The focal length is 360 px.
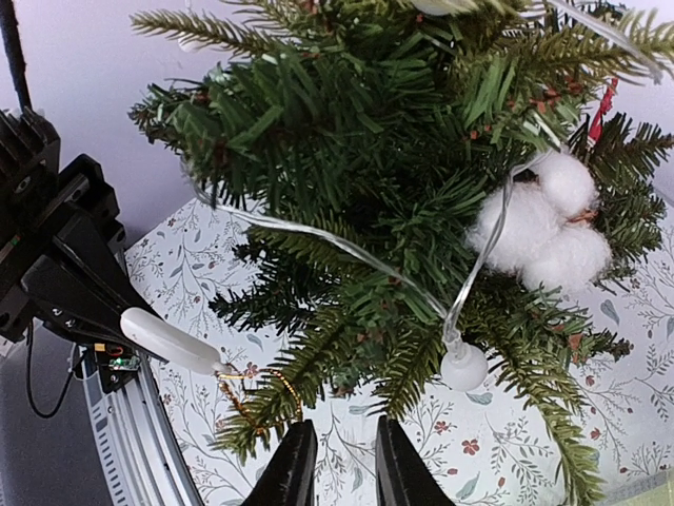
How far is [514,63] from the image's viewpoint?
77 millimetres

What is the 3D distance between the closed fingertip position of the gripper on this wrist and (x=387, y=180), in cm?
7.5

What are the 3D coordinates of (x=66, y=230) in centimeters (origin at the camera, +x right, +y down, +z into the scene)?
(-12.5, -1.0, 13.2)

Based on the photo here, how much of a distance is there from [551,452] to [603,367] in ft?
0.343

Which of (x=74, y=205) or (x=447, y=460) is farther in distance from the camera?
(x=447, y=460)

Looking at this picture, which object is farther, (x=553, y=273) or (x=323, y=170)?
(x=553, y=273)

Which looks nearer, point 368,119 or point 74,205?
point 368,119

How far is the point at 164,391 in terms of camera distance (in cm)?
40.8

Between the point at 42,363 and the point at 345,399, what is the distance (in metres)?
0.586

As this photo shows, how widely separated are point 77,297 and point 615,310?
1.522 ft

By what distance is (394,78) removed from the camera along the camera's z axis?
8.9 centimetres

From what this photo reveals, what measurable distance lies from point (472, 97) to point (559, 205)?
0.052 m

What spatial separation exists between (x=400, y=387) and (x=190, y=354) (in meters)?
0.067

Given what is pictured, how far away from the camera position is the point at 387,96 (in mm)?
90

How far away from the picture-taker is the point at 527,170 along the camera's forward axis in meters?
0.111

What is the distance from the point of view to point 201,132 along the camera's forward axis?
6.4 centimetres

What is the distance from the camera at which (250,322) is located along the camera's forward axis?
204mm

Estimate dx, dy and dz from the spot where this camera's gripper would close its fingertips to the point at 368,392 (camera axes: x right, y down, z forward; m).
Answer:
(0.029, 0.093, 0.256)

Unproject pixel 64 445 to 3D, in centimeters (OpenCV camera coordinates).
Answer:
(-42.9, 30.3, 39.0)

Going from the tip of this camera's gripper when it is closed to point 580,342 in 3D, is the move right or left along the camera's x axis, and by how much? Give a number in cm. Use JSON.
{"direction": "right", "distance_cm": 7.8}

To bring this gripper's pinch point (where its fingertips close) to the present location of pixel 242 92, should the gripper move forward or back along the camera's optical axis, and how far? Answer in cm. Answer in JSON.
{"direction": "back", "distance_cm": 2.2}

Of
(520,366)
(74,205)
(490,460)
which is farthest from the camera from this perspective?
(490,460)

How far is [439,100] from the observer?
96 mm

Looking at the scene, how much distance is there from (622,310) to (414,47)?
0.390m

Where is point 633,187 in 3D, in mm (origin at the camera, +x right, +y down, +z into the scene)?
(129, -28, 118)

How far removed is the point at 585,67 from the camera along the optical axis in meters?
0.071

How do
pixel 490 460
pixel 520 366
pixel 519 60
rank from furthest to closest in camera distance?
pixel 490 460, pixel 520 366, pixel 519 60
